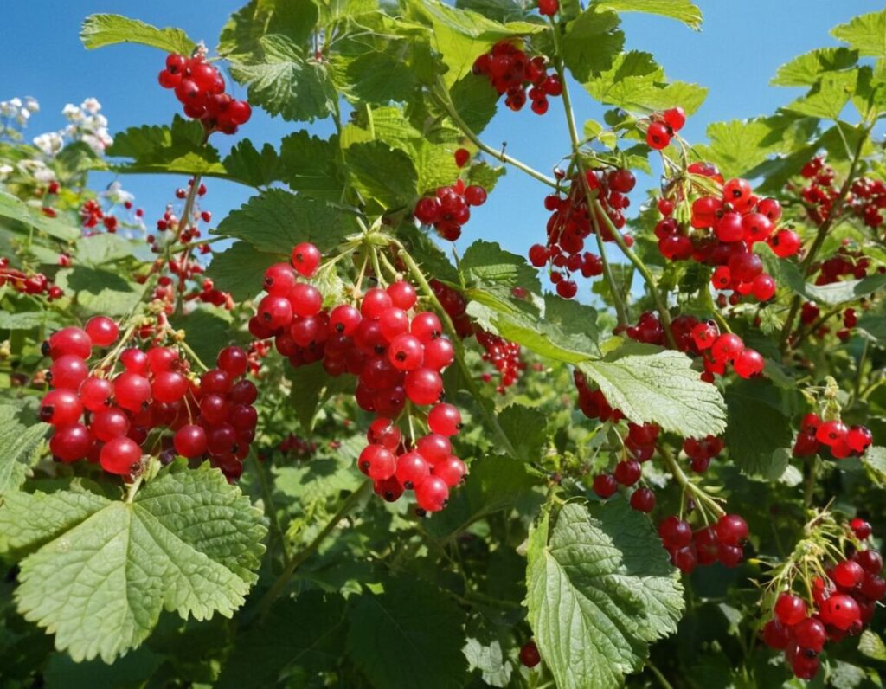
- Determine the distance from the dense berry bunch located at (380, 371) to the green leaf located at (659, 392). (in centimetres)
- about 9.6 cm
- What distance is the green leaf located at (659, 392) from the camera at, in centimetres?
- about 27.5 cm
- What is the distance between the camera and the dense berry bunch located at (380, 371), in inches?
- about 10.0 in
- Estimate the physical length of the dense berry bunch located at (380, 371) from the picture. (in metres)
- about 0.089 m
